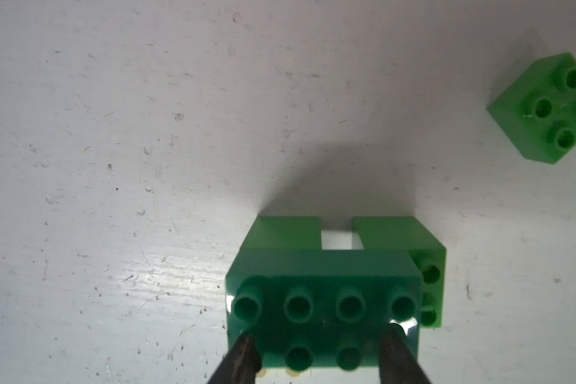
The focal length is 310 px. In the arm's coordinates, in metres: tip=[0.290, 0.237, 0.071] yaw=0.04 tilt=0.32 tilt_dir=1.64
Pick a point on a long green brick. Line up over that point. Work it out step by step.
Long green brick: pixel (323, 280)
Spot straight below the gripper: (320, 342)
Error right in the image: about 0.001 m
Error up in the image: about 0.019 m
Image right, in the arm's axes = (cos(yaw), sin(yaw)) = (cos(0.04), sin(0.04)) = (0.999, 0.040)
Image up, in the arm's axes = (-sin(yaw), cos(yaw)) = (-0.040, 0.999)
Move = error right * image right + error up * image up = 0.001 * (0.999, 0.040) + 0.019 * (-0.040, 0.999) = (0.000, 0.019) m
New position = tip + move = (0.290, 0.237) + (0.000, 0.019) = (0.290, 0.256) m
Distance to move = sqrt(0.000^2 + 0.019^2) = 0.019 m
Lined up before the move (within 0.02 m)? 0.019 < 0.02, so yes
